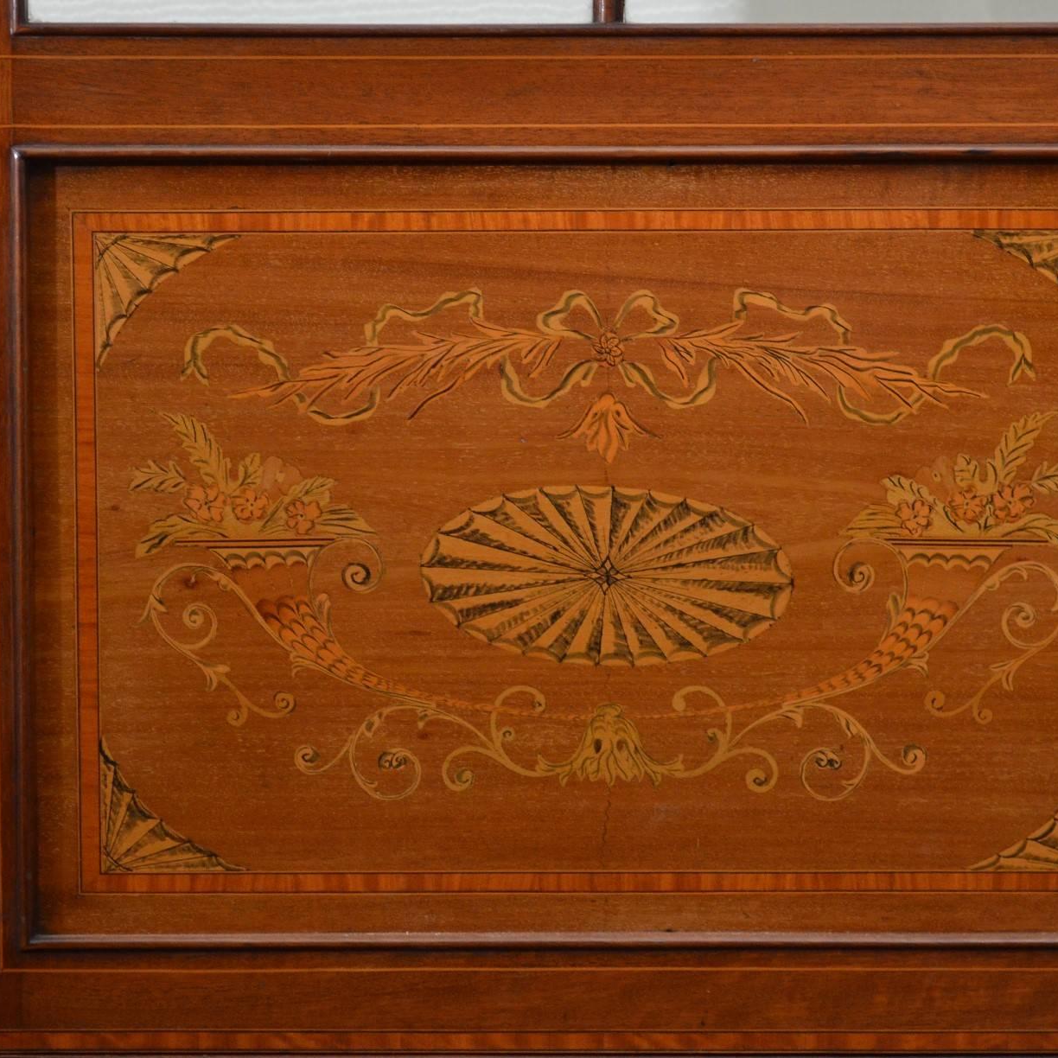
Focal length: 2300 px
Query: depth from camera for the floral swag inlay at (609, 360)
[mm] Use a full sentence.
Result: The floral swag inlay at (609, 360) is at a depth of 924mm.
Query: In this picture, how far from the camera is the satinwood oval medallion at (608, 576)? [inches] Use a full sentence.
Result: Seen from the camera, the satinwood oval medallion at (608, 576) lies at a depth of 36.5in.
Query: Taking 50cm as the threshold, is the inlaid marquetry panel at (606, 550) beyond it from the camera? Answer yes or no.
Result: yes
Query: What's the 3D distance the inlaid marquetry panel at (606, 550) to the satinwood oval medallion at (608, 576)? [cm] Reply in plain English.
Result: Straight-line distance, the inlaid marquetry panel at (606, 550) to the satinwood oval medallion at (608, 576): 1.0cm.
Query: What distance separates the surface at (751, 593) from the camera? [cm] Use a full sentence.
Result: Looking through the camera, the surface at (751, 593) is about 92.9cm away.
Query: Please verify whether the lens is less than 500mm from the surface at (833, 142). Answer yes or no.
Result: no
